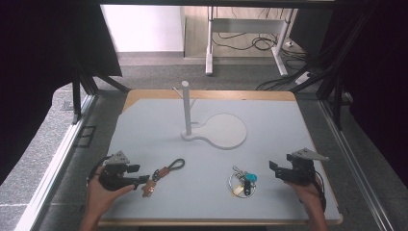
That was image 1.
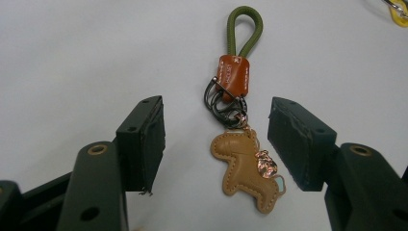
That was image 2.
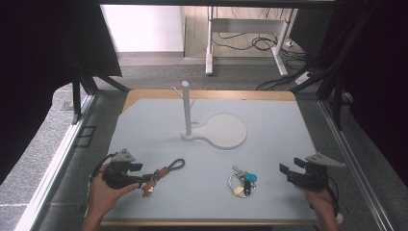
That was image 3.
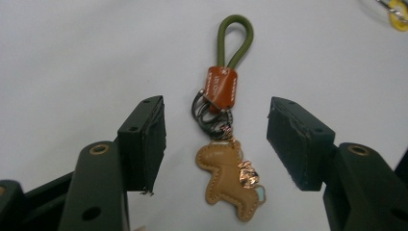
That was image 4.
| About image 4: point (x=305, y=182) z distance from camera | 8.0 centimeters |
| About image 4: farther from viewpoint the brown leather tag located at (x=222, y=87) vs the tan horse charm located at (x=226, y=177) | the brown leather tag |
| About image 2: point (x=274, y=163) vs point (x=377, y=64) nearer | point (x=274, y=163) |
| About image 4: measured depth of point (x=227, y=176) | 14.5 centimeters |
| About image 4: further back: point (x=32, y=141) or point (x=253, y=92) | point (x=253, y=92) |
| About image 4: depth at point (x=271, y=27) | 21.5 centimeters |
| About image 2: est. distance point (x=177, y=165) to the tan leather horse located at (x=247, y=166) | 4.6 centimeters |
